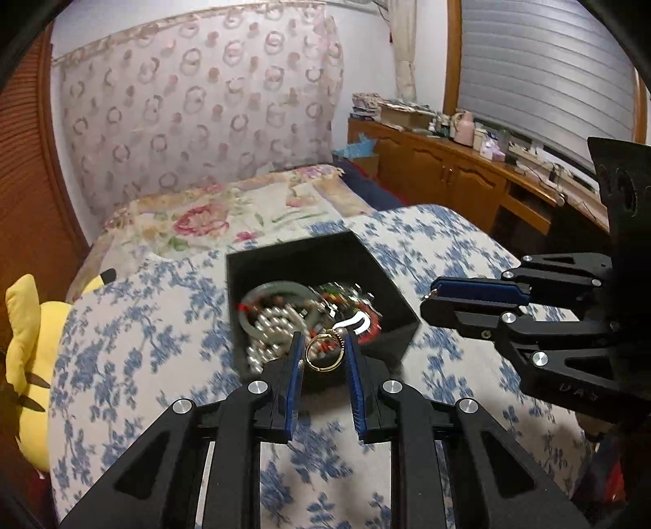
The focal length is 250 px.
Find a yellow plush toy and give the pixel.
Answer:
[29,349]

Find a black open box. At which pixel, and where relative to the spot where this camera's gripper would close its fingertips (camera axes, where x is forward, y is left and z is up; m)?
(387,283), offset (0.073, -0.052, 0.029)

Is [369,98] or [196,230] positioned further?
[369,98]

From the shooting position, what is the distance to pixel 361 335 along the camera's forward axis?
201 mm

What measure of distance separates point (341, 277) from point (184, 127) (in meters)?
1.908

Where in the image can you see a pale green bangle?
(276, 291)

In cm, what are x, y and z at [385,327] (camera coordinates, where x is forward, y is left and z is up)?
(21.2, -5.3, -4.4)

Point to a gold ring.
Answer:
(323,353)

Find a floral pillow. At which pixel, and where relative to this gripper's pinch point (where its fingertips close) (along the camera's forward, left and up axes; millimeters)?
(227, 215), offset (847, 410, 294)

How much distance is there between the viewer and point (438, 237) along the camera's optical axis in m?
0.358

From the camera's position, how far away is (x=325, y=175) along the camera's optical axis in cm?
127.0

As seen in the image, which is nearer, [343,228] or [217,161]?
[343,228]

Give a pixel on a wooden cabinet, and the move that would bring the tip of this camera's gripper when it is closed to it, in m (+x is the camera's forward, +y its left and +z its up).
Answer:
(447, 162), offset (1.130, -0.737, 0.719)

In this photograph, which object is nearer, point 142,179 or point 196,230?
point 196,230

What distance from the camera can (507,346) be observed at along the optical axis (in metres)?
0.084

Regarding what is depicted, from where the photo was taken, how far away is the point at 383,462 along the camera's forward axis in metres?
0.140

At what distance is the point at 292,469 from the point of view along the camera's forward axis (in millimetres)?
136

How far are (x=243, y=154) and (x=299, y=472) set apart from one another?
82.11 inches

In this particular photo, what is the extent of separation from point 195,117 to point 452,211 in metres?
1.872

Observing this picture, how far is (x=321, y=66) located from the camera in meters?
1.505

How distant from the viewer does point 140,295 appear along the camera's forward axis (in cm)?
25.2

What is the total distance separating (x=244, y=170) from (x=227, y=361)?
1.998 metres

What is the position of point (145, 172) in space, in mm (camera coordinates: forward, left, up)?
(1435, 1387, 803)
